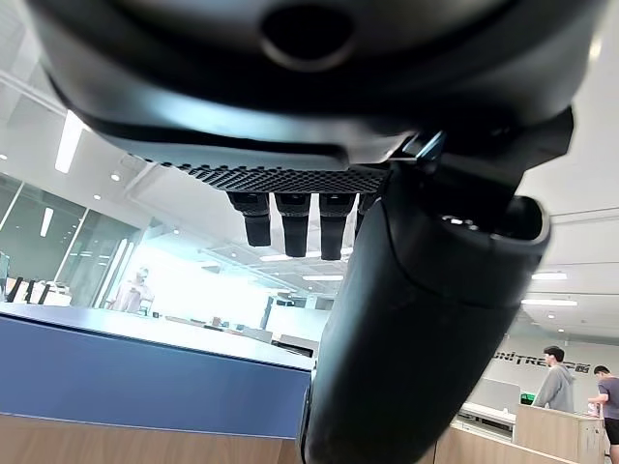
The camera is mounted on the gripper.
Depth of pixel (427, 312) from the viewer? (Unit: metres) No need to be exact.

0.06 metres

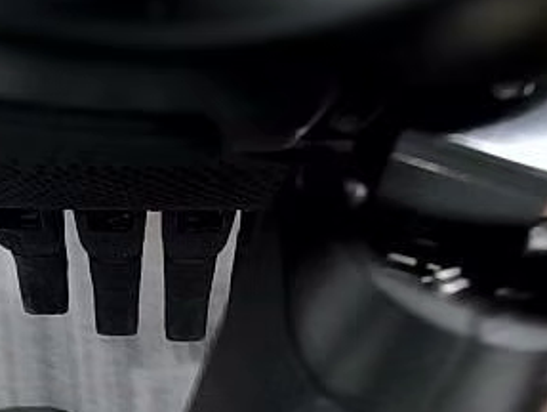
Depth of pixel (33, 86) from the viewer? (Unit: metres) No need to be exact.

0.05 metres

